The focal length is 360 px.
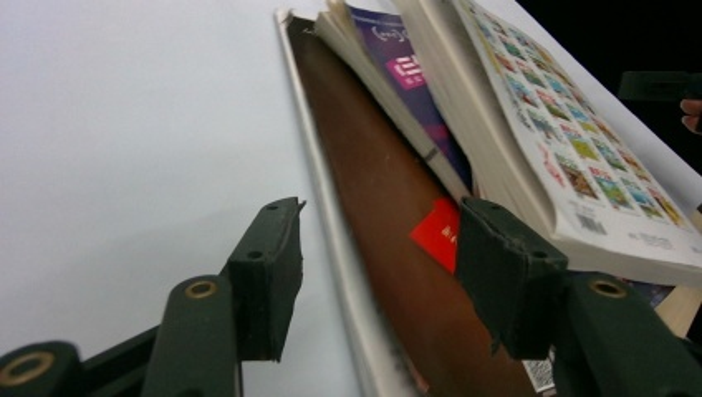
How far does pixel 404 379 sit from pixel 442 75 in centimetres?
17.2

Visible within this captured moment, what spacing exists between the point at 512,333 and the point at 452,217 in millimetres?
129

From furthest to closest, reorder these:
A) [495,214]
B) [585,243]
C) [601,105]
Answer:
[601,105]
[585,243]
[495,214]

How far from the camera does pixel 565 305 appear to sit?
0.068 meters

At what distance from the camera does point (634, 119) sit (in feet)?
1.432

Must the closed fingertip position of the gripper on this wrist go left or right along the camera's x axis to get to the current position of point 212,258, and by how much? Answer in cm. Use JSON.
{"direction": "left", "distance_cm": 6.4}

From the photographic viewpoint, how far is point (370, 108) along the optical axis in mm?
225

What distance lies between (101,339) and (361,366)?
89 millimetres

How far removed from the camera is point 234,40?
217mm

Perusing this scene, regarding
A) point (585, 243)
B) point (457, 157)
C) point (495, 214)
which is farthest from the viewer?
point (457, 157)

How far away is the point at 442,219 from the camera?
0.645ft

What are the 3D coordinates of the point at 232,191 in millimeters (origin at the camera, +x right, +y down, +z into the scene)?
(-53, -4, 161)

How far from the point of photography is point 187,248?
139 mm

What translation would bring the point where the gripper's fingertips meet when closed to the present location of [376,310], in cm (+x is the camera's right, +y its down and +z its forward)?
(0.1, 4.0, 4.0)

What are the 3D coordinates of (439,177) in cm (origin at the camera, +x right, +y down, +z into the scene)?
(5.1, -1.2, 20.8)

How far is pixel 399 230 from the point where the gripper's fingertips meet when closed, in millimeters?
69

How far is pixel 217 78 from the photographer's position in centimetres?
19.5

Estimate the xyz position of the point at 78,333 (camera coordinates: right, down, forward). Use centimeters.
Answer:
(-8.5, 4.2, 11.1)

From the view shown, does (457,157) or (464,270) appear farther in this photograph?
(457,157)

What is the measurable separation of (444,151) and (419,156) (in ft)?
0.063

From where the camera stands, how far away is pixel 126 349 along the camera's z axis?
0.060m

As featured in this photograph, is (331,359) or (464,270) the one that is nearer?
(464,270)

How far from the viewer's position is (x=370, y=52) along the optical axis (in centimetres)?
22.1

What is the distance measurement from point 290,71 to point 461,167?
11.5 cm

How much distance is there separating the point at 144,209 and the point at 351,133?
0.112m

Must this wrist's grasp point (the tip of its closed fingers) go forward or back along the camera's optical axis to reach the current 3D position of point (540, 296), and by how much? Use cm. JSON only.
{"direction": "back", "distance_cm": 4.2}

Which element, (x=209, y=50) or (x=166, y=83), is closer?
(x=166, y=83)
